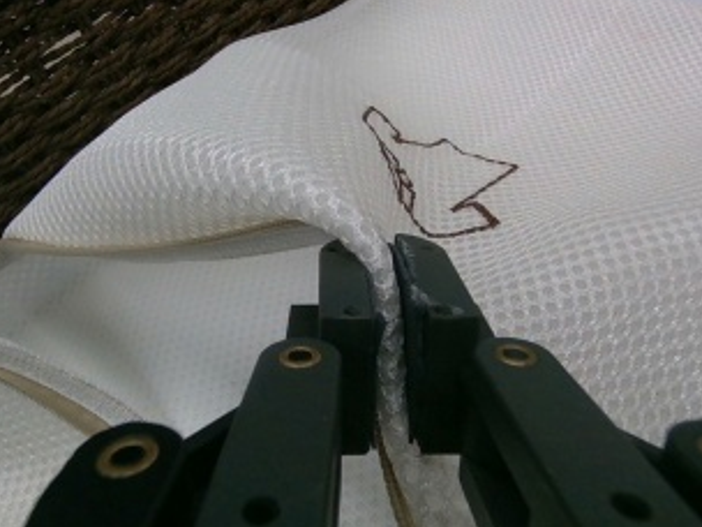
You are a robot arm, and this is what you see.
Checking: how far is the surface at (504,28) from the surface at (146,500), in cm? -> Somewhere around 26.8 cm.
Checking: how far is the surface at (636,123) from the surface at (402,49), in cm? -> Somewhere around 12.1 cm.
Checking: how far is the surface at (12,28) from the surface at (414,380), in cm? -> Somewhere around 20.6 cm.
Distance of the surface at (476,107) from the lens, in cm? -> Approximately 22.8 cm.
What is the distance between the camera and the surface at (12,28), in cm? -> That's 18.9 cm.
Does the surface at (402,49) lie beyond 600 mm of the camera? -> no
